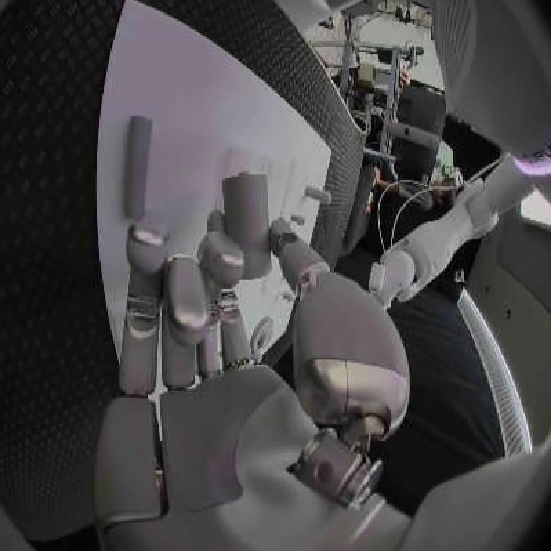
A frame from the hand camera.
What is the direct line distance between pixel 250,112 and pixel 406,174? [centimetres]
It comes to 140.8 cm.
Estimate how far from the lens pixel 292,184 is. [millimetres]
It's about 253 mm away.
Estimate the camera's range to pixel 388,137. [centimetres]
100.2 cm, roughly.
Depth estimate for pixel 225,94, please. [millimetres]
Depth: 125 mm.
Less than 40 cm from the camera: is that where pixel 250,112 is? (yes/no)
yes
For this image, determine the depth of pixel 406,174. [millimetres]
Pixel 406,174 sits about 1078 mm away.
